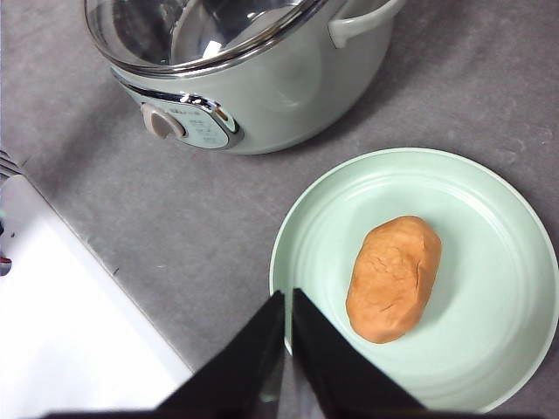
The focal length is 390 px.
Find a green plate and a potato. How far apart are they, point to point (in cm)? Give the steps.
Green plate: at (480, 340), depth ~ 27.5 cm
Potato: at (398, 257), depth ~ 26.4 cm
Gap across the image ~ 8.4 cm
Depth gap = 27.5 - 26.4 = 1.1 cm
Distance = sqrt(gap across the image**2 + depth gap**2) = sqrt(8.4**2 + 1.1**2) = 8.5 cm
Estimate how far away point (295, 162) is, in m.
0.374
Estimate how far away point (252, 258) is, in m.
0.355
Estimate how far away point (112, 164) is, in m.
0.447
